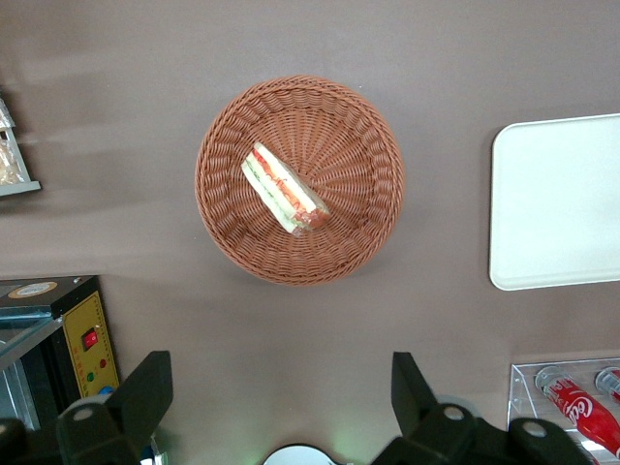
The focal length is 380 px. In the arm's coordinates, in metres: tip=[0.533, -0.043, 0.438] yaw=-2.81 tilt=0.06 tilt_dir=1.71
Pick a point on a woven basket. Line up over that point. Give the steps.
Woven basket: pixel (315, 123)
Spot straight below the gripper: (304, 223)
Error right in the image ~ 0.016 m
Error up in the image ~ 0.126 m
Image right, in the arm's axes = (cos(yaw), sin(yaw)) = (cos(-2.81), sin(-2.81)) = (-0.946, -0.326)
Image up, in the arm's axes = (-sin(yaw), cos(yaw)) = (0.326, -0.946)
Move = error right * image right + error up * image up = 0.016 * (-0.946, -0.326) + 0.126 * (0.326, -0.946) = (0.026, -0.124) m
New position = tip + move = (0.533, -0.043) + (0.026, -0.124) = (0.559, -0.167) m
Length of the move = sqrt(0.026**2 + (-0.124)**2) = 0.127 m
Already lined up (within 0.02 m)? 0.127 >= 0.02, so no
